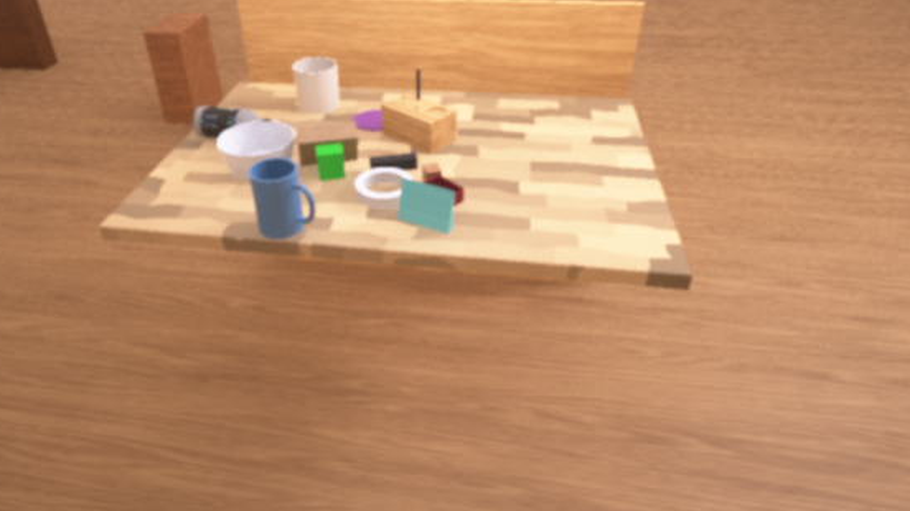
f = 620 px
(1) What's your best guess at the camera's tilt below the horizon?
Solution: 38°
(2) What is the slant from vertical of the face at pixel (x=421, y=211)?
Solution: 15°
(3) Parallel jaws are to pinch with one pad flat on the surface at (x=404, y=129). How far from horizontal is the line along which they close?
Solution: 0°
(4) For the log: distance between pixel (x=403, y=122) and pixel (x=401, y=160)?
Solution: 11.6 centimeters
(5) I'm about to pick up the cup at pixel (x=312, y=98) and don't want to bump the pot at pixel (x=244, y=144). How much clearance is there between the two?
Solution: 17.0 centimeters
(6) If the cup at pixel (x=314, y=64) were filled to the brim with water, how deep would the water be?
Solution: 9.2 centimeters
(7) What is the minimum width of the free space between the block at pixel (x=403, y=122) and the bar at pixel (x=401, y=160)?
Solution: 4.6 centimeters
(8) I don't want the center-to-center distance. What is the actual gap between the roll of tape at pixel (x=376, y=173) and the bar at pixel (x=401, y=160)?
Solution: 2.0 centimeters
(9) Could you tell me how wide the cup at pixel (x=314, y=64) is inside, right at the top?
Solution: 9.3 centimeters
